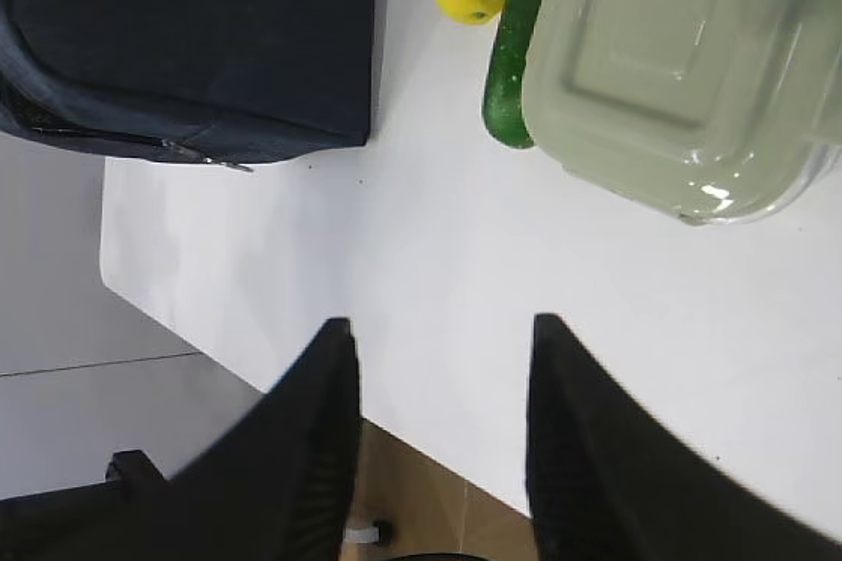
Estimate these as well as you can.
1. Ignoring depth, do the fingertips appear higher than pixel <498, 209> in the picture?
No.
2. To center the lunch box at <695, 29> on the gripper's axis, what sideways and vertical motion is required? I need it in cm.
Right: 7.2 cm, up: 3.5 cm.
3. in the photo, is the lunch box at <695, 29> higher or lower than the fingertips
Higher.
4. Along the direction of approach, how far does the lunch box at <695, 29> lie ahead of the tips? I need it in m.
0.102 m.
